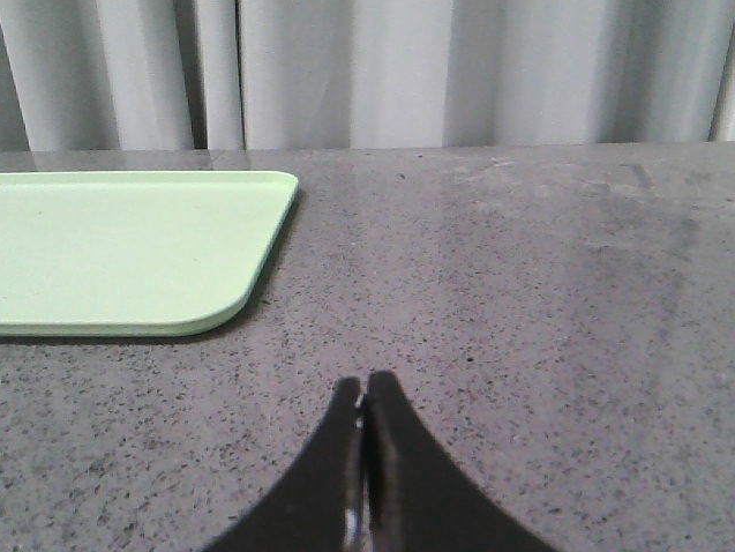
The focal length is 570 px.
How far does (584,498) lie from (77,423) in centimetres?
20.4

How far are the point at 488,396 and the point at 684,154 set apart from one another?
1.531 ft

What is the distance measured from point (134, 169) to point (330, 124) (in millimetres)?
223

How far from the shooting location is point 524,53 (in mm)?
613

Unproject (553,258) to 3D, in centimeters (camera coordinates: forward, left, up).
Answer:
(37.7, -12.3, 1.2)

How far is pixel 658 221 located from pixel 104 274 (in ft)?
1.29

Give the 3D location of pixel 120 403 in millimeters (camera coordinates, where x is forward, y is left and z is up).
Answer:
(256, 110, -57)

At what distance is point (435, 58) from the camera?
0.61m

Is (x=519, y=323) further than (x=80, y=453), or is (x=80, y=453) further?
(x=519, y=323)

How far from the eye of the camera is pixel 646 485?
20.9 cm

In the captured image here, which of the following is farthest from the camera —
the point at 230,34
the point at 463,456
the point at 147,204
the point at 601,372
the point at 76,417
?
the point at 230,34

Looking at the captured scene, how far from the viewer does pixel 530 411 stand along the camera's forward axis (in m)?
0.24

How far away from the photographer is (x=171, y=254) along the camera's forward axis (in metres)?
0.39

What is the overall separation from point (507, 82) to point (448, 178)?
6.83 inches

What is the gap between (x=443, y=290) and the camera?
34.0 cm

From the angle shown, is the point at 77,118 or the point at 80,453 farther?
the point at 77,118

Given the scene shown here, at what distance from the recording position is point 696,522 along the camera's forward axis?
195 mm

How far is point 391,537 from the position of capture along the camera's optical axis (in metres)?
0.07

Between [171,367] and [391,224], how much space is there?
0.21 m

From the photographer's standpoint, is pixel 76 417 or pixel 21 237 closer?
pixel 76 417

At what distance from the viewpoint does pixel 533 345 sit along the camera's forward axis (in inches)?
11.33

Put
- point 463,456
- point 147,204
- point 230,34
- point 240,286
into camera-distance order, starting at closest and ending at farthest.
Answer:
point 463,456
point 240,286
point 147,204
point 230,34

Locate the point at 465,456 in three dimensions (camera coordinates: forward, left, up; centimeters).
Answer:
(22.3, -3.8, -7.0)
